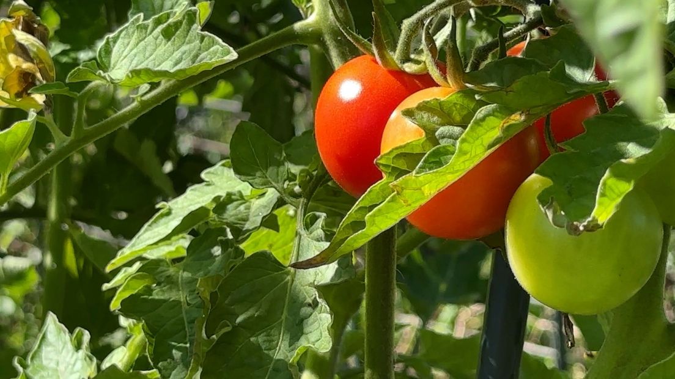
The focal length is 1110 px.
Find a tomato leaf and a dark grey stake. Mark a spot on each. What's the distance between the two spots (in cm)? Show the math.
Tomato leaf: pixel (452, 157), depth: about 34.0 cm
Dark grey stake: pixel (502, 324), depth: about 51.3 cm
Gap across the image: about 8.3 cm
Depth gap = 51.3 - 34.0 = 17.3 cm
Straight-line distance = sqrt(gap across the image^2 + depth gap^2) = sqrt(8.3^2 + 17.3^2) = 19.2 cm
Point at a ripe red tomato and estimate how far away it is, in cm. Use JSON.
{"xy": [472, 188], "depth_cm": 38.7}
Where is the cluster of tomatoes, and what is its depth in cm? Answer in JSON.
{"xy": [493, 190], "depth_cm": 38.9}
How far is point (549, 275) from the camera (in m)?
0.375
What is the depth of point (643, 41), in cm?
22.7
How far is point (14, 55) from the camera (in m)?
0.487
